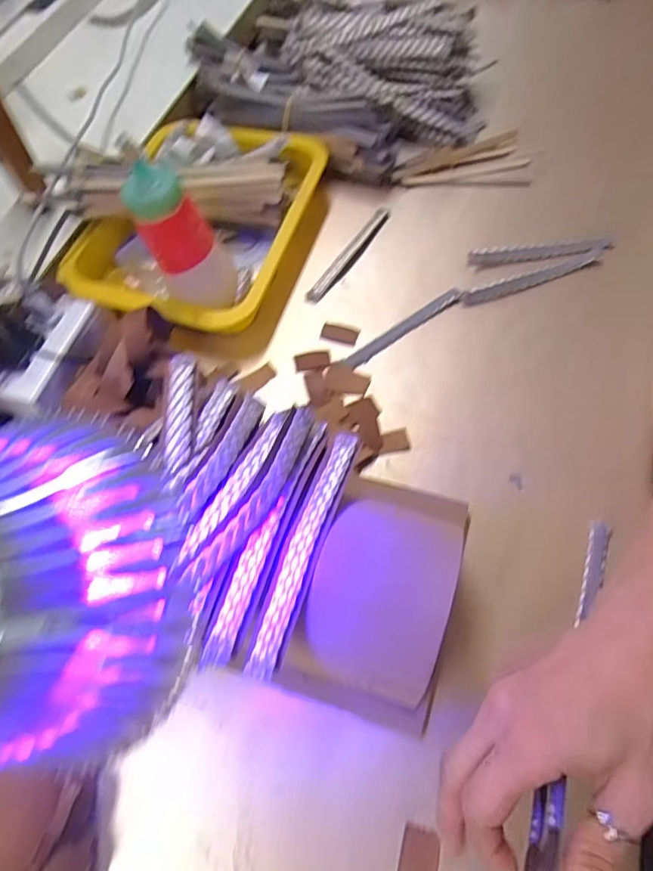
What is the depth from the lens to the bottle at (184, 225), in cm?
42.8
